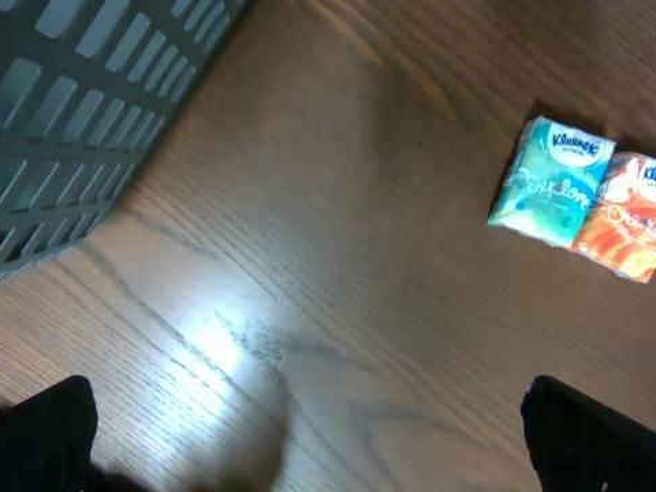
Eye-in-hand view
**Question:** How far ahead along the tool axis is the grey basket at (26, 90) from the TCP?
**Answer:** 8.8 centimeters

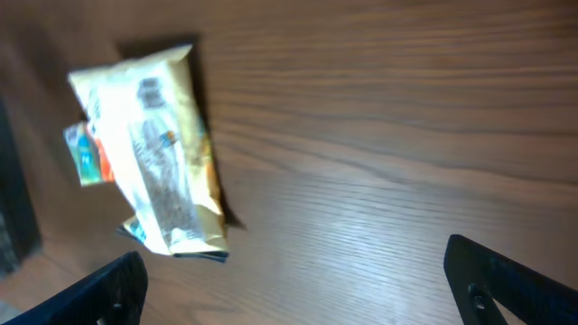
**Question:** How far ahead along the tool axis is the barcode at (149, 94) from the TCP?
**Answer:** 17.9 centimeters

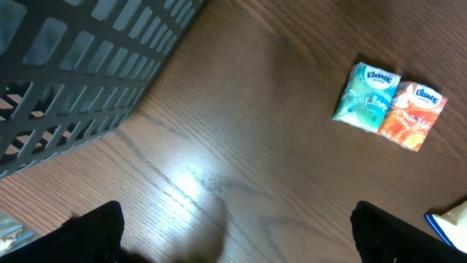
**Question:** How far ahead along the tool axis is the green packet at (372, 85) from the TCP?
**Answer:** 20.7 centimeters

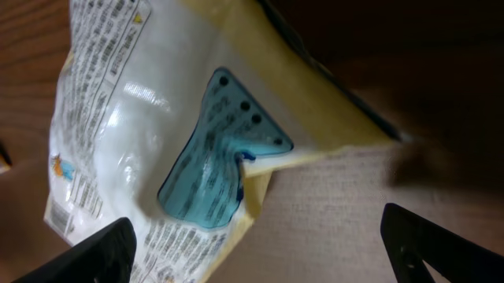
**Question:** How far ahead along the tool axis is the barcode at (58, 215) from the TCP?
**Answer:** 5.0 centimeters

